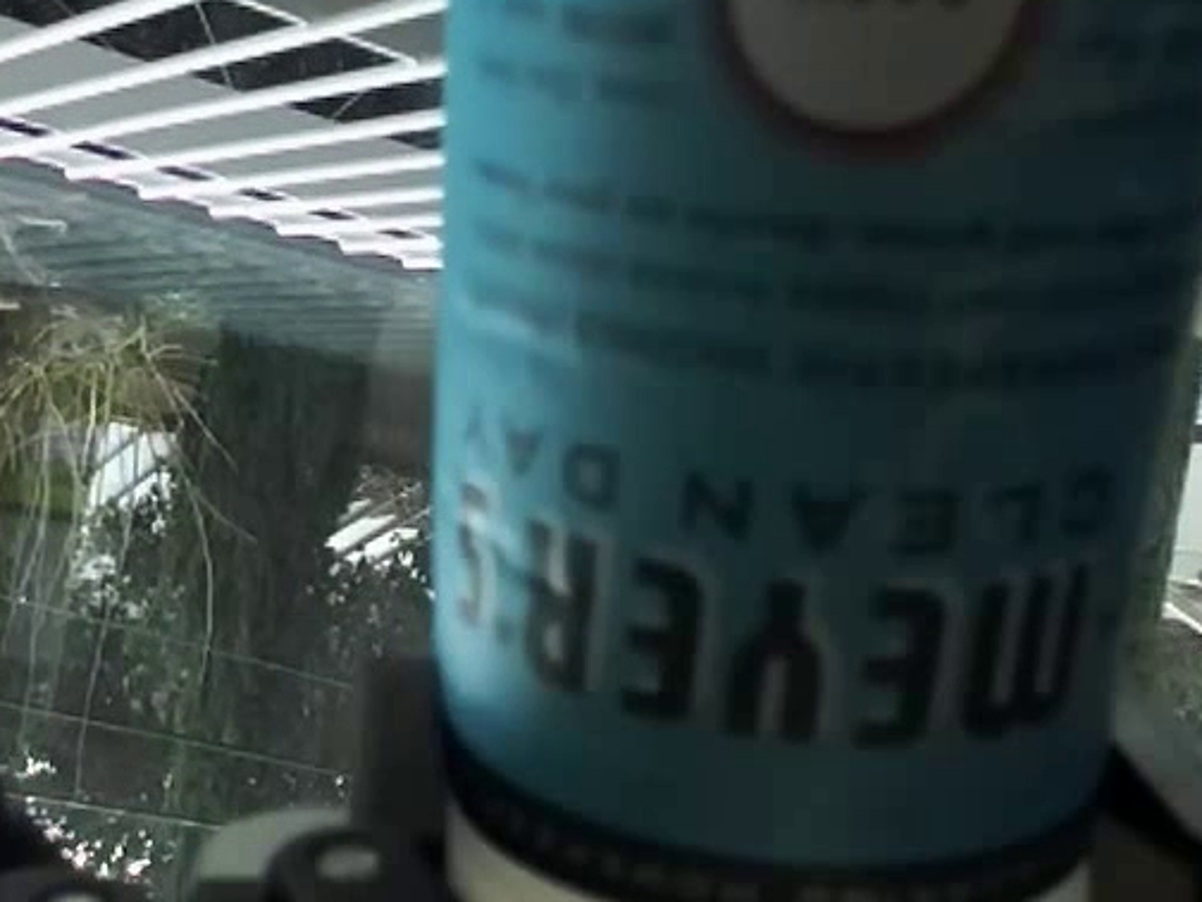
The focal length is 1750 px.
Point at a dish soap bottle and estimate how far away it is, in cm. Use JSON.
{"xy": [821, 414], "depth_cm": 11.2}
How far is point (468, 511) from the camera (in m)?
0.132
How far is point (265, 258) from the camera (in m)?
0.634
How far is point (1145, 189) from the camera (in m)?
0.110
